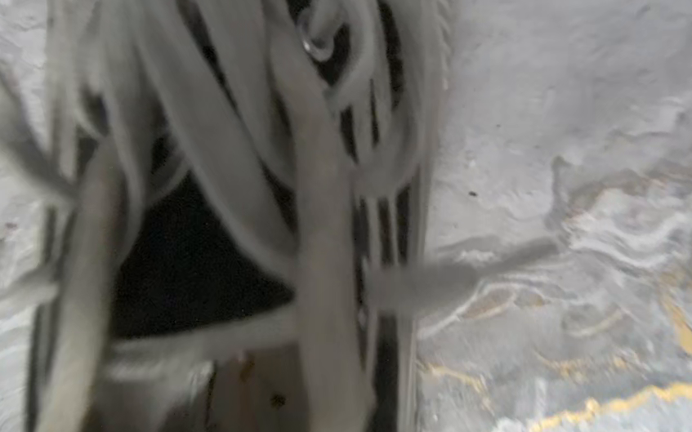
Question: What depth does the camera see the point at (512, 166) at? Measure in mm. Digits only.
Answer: 150

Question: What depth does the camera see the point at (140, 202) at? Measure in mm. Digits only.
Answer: 96

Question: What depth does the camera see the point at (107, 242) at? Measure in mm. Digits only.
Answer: 93

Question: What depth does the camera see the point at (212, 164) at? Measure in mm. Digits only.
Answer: 75

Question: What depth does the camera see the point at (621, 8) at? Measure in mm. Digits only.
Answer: 140

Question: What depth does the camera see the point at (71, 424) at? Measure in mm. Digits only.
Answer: 99

